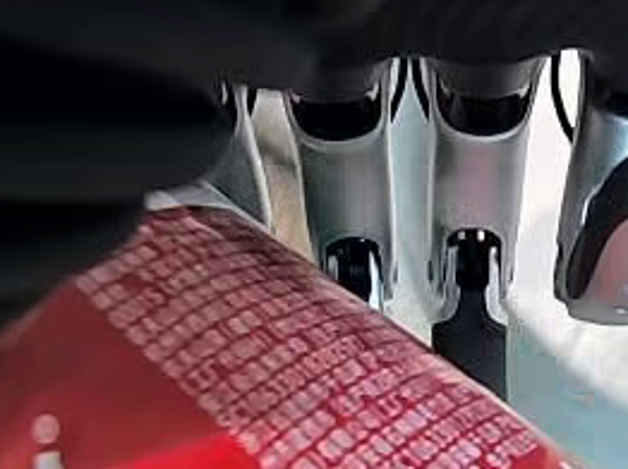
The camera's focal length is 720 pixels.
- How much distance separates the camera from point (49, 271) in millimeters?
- 66 millimetres
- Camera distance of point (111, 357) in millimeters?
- 87 millimetres
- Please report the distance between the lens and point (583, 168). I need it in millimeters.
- 106 millimetres
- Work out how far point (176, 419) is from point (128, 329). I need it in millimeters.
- 14 millimetres
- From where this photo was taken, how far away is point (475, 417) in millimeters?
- 81 millimetres
